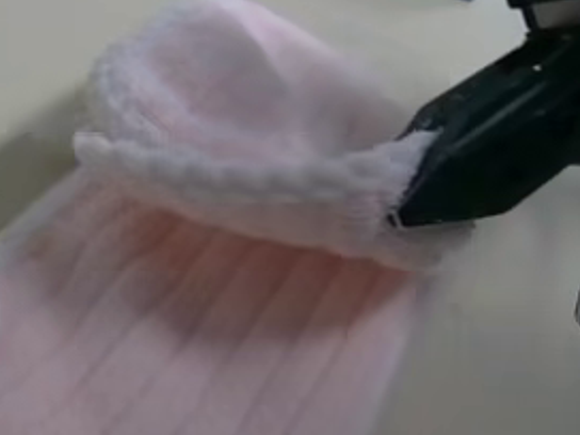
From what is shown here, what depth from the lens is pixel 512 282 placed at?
293mm

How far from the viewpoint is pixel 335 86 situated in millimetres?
288

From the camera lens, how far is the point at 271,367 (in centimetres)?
22.4

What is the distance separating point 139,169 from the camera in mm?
214

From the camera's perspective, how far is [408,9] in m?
0.481

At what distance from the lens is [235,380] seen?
216mm

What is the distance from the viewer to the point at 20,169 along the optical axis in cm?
26.2

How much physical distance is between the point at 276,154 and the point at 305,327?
2.15 inches

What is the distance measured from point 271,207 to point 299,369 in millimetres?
48

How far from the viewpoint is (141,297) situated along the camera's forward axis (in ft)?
0.742

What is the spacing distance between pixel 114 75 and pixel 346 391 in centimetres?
10.8

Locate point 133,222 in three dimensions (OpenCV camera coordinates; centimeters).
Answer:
(-4.6, 0.2, 24.4)

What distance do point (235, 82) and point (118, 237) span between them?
6.2 centimetres

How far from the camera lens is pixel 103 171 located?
8.63 inches

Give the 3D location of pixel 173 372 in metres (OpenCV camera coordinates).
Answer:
(-0.030, 0.040, 0.212)

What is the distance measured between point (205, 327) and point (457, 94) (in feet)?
0.302

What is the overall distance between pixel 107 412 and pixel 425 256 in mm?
93

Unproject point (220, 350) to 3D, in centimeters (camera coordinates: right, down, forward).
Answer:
(-1.9, 3.6, 22.3)
